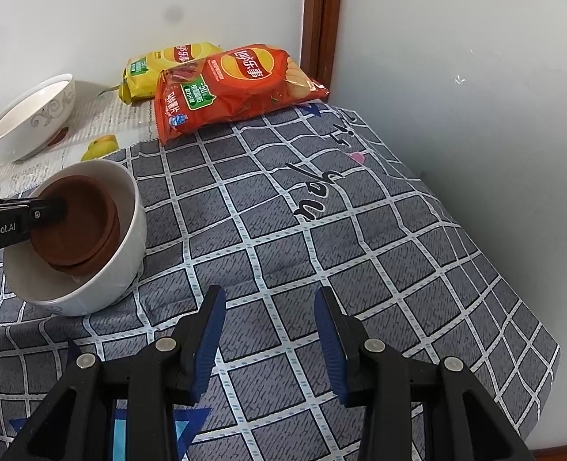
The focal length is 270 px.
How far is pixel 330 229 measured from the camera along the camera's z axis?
203 mm

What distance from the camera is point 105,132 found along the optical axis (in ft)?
0.950

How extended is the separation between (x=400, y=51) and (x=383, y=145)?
155mm

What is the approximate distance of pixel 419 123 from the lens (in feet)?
1.120

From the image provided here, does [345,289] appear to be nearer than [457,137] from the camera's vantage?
Yes

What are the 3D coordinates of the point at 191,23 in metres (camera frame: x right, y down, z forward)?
(-0.159, -0.371, 0.362)

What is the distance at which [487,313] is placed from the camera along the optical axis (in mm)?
173

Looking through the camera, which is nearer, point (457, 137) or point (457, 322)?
point (457, 322)

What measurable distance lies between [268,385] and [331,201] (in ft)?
0.460

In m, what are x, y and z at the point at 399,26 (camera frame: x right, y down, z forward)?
(0.175, -0.295, 0.288)

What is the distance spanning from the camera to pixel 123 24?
30.6 centimetres

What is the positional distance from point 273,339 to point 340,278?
6.5 cm

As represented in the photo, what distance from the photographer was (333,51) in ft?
1.486

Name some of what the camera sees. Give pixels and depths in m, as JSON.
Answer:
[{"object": "brown bowl", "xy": [75, 229], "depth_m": 0.157}, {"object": "white bowl", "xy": [119, 268], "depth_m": 0.134}]

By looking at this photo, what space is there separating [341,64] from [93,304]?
0.541 m

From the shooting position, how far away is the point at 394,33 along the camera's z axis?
0.999ft

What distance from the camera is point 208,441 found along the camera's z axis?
12.0 cm

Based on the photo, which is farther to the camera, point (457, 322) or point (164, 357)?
point (457, 322)
